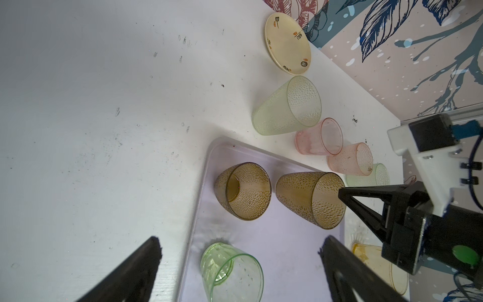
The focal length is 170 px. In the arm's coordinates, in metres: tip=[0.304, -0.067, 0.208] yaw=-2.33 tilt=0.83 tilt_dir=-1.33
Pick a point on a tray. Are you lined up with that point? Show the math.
Tray: at (280, 238)
Spot straight below the gripper: (175, 206)
Gap right in the image ≈ 0.205 m
Gap up in the image ≈ -0.070 m
Image right, in the arm's axes = (cos(yaw), sin(yaw)) = (cos(-2.33), sin(-2.33)) = (-0.688, -0.725)
Image up, in the arm's axes = (-sin(yaw), cos(yaw)) = (0.725, -0.688)
Move = gap right × image right + gap up × image up = 0.205 × (-0.688, -0.725) + (-0.070) × (0.725, -0.688) = (-0.192, -0.100) m
Goal = tip + move = (0.304, -0.067) + (-0.192, -0.100) = (0.112, -0.167) m
Distance to move = √((-0.192)² + (-0.100)²) = 0.216 m
Lined up (within 0.02 m)? 0.216 ≥ 0.02, so no
